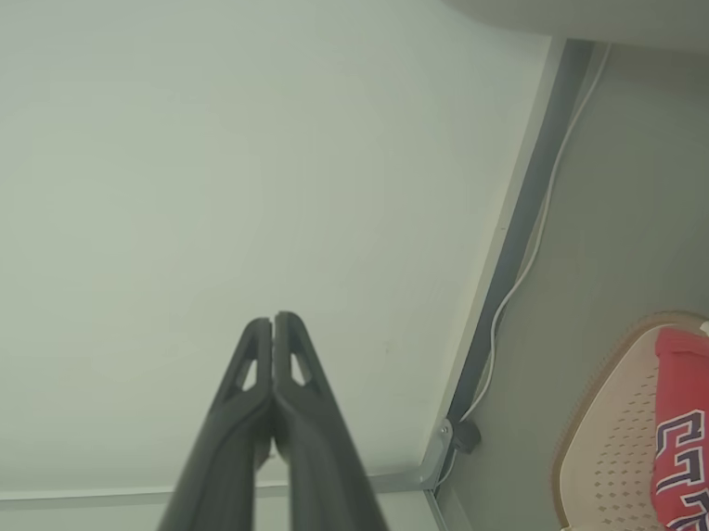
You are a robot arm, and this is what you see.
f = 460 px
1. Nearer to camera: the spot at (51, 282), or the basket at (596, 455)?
The basket at (596, 455).
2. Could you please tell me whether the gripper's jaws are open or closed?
The gripper's jaws are closed, with their tips together.
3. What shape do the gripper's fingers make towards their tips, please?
A narrowing, tapered shape
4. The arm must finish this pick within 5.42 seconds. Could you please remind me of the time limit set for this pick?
The time limit for this pick is 5.42 seconds.
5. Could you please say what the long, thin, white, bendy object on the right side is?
A cable or cord
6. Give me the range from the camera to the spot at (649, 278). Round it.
0.65 m.
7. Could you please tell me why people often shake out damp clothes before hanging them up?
Shaking out damp clothes helps reduce wrinkles as they dry.
